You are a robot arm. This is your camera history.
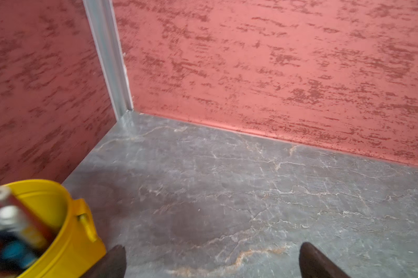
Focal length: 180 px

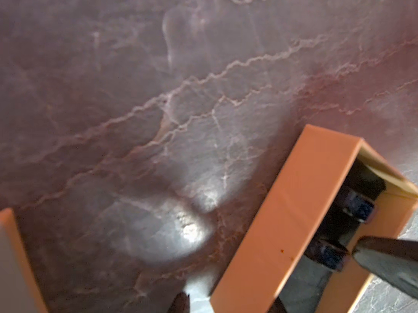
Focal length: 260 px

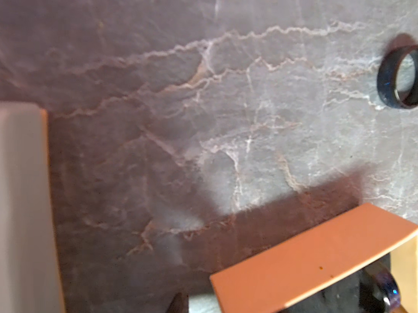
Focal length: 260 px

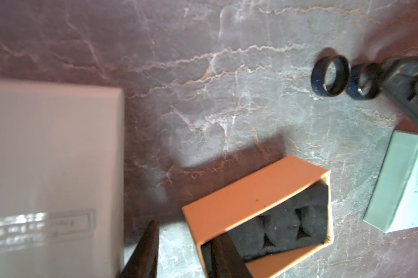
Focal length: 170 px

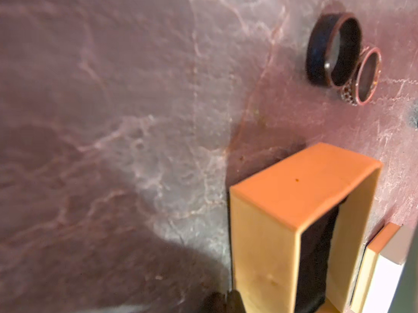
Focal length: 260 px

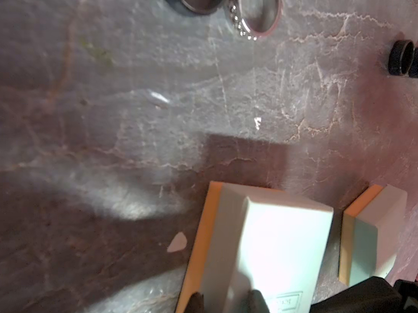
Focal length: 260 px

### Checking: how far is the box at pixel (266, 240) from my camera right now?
9.3 centimeters

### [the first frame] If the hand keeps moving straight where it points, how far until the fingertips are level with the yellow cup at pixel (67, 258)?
3.3 centimeters

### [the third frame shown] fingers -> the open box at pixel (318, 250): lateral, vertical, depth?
3.4 centimeters to the right, 1.7 centimeters up and 0.9 centimeters forward

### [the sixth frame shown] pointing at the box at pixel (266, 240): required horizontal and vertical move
1.5 centimeters to the right and 2.1 centimeters up

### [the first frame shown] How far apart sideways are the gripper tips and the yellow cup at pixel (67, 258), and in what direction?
12.3 centimeters to the left

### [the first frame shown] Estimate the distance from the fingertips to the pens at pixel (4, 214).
10.3 centimeters

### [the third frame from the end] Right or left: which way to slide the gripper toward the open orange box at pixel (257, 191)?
right

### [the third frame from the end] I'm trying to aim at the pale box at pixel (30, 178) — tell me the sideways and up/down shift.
4.2 centimeters to the left and 5.6 centimeters up

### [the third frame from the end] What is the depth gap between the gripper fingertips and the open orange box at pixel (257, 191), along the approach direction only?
0.7 centimeters

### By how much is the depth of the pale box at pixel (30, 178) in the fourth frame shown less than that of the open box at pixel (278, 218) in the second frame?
4.3 centimeters

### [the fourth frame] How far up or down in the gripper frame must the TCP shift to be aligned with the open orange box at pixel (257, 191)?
1.9 centimeters up

